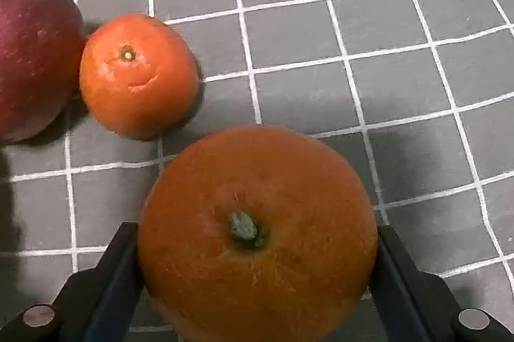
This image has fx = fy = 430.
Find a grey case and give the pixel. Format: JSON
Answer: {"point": null}
please estimate depth for the worktop at (450, 9)
Measure in millimetres. A rough figure will do. Format: JSON
Answer: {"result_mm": 182}
Locate the red apple with one point. Format: JSON
Answer: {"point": [2, 51]}
Find a small orange and give the pixel. Format: JSON
Answer: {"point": [139, 75]}
